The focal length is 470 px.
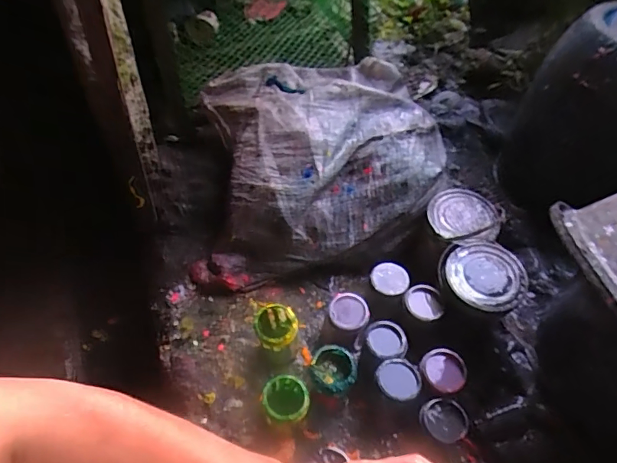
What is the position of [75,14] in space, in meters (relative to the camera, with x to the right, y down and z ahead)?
(-0.460, -0.429, 0.917)

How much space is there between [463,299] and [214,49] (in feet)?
3.460

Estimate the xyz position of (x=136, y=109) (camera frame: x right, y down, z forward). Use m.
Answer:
(-0.437, -0.309, 1.177)

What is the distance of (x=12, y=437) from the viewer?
31.3 centimetres

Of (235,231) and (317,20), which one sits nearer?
(235,231)

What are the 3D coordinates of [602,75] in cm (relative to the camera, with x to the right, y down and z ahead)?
(68.5, -36.3, 109.1)

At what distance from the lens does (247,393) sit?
43.11 inches

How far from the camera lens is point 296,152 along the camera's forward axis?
4.031 ft

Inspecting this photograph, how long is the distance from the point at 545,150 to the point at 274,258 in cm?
80.9

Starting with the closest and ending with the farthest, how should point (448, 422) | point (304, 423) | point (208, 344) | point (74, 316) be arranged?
point (448, 422) < point (304, 423) < point (208, 344) < point (74, 316)

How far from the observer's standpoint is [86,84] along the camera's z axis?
42.35 inches

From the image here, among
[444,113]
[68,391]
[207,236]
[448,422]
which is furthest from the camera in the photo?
[444,113]

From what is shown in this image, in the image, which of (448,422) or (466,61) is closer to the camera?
(448,422)

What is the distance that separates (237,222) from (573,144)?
92.6cm

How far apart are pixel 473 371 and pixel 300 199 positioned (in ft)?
1.978

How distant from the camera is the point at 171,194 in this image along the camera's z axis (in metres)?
1.368

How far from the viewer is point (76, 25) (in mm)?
947

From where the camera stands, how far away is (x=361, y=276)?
1308 millimetres

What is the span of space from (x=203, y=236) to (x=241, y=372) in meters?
0.399

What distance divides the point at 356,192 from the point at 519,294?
0.453m

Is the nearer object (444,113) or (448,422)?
(448,422)

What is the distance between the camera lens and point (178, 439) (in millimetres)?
387

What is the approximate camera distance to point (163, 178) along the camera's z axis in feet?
4.545
